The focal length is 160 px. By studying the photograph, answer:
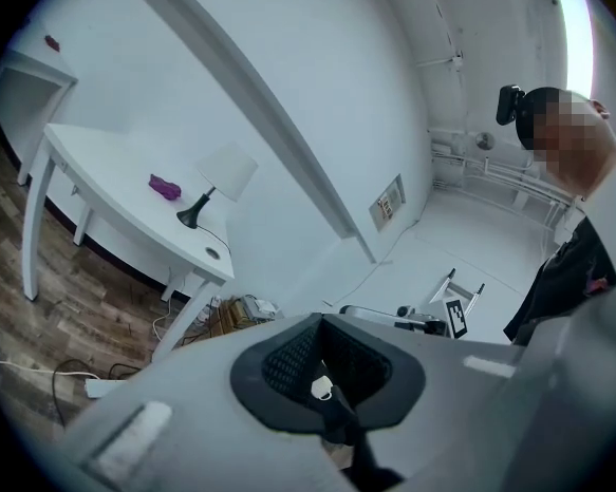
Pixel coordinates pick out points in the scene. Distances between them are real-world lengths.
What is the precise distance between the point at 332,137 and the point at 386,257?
5.227 feet

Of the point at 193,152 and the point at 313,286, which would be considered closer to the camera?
the point at 193,152

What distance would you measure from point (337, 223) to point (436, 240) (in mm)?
1407

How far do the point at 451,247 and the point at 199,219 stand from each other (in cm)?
244.0

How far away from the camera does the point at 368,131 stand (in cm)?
100.0

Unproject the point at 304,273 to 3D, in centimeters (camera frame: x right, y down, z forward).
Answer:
(-3.2, 27.2, 154.2)

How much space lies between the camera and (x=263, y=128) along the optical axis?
2.643 ft

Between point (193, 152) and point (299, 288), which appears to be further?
point (299, 288)

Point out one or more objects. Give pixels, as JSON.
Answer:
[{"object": "cup", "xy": [321, 388]}]

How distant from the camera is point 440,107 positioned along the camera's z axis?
1.05 meters

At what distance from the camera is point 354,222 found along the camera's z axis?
1.36m

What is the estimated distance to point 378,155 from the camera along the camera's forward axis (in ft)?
3.81

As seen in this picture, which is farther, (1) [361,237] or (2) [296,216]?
(1) [361,237]

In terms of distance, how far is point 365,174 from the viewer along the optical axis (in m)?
1.18

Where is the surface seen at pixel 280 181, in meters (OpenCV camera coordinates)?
(-0.188, -0.434, 1.017)

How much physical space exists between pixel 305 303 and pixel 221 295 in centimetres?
87.4

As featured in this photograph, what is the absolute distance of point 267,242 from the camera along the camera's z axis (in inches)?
46.91

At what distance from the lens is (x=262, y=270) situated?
4.218ft
